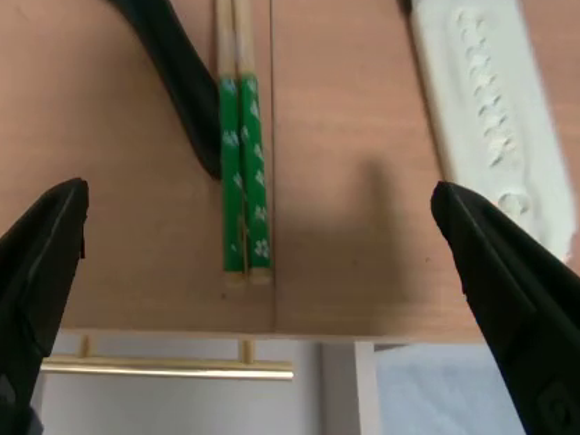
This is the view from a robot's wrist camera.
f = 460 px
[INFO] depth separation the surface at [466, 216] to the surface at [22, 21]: 6 centimeters
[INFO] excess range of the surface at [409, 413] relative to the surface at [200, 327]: 75 centimeters
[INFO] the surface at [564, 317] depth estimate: 9 centimeters
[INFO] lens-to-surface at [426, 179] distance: 20 centimeters
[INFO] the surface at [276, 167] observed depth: 19 centimeters
